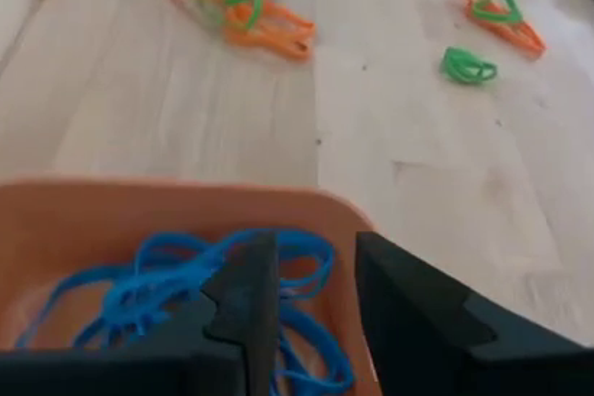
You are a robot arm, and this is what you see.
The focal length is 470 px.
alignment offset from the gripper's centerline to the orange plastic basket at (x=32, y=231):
left 4 in / down 1 in
